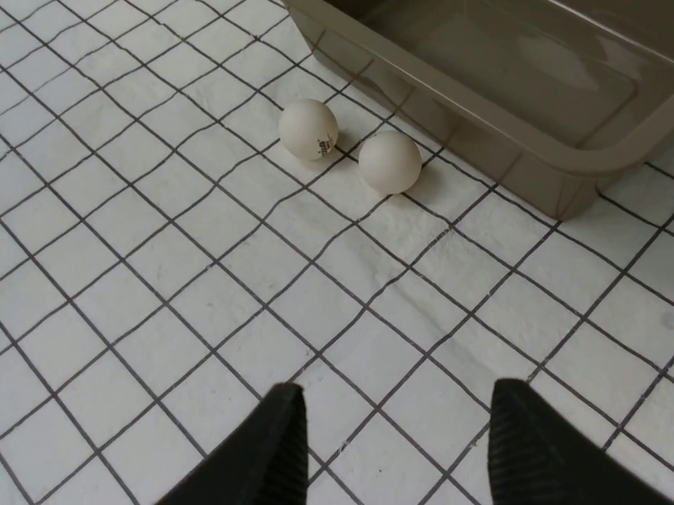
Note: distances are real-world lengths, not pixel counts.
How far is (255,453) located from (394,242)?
1.076 feet

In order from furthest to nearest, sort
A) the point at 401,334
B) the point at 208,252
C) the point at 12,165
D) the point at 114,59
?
1. the point at 114,59
2. the point at 12,165
3. the point at 208,252
4. the point at 401,334

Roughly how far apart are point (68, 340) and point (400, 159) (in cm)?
23.3

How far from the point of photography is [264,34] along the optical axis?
54.6 centimetres

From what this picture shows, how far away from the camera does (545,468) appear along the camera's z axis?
0.086 meters

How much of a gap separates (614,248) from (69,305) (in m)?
0.345

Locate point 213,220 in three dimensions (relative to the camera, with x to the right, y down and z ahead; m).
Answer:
(-0.083, -0.022, 0.439)

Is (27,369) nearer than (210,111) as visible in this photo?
Yes

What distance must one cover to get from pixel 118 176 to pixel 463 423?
303mm

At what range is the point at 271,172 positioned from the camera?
1.496ft

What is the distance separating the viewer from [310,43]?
1.589 ft

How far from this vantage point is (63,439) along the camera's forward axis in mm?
364

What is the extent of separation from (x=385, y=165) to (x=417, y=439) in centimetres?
17.0

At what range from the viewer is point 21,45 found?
1.910 ft

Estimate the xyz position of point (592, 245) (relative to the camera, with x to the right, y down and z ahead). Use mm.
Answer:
(161, -5, 395)

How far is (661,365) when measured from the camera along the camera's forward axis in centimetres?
34.6

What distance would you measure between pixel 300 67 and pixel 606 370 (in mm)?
327

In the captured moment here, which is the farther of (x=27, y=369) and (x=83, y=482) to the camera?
(x=27, y=369)

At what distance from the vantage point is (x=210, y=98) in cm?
51.0

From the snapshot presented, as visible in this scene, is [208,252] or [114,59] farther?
[114,59]

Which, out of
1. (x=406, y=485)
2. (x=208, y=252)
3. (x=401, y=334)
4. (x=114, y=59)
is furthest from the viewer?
(x=114, y=59)

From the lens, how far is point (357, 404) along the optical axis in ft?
1.153

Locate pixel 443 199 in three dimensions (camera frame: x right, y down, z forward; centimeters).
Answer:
(7.2, -3.6, 42.7)
